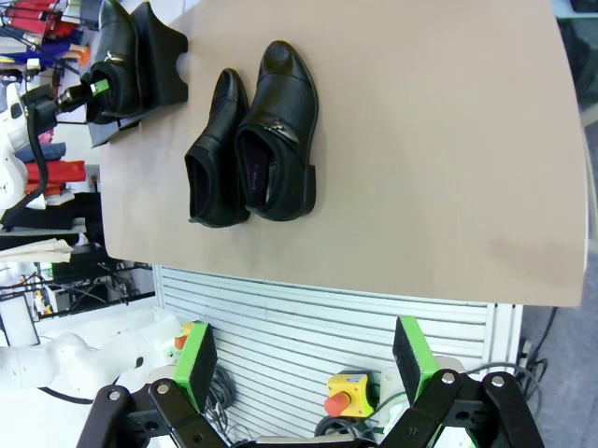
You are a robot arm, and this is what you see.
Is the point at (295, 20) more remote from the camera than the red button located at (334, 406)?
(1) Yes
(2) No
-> 2
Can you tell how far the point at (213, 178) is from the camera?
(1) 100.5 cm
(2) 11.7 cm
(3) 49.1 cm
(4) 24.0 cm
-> 3
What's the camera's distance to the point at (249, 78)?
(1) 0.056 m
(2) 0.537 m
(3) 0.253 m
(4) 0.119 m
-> 2
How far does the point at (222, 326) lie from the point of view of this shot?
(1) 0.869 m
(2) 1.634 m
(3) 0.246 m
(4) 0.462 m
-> 1
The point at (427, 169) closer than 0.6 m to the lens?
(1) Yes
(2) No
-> 1
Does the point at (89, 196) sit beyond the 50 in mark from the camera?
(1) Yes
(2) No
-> 1
